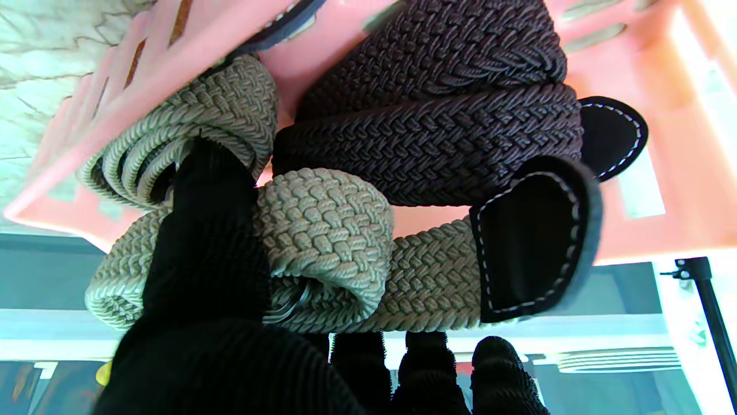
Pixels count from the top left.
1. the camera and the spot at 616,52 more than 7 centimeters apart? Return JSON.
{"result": true}
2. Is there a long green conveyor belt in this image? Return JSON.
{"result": false}
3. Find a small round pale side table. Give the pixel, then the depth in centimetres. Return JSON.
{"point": null, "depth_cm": null}
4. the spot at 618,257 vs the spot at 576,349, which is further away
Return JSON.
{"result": "spot at 576,349"}
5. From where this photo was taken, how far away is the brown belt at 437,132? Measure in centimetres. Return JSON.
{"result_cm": 9.6}
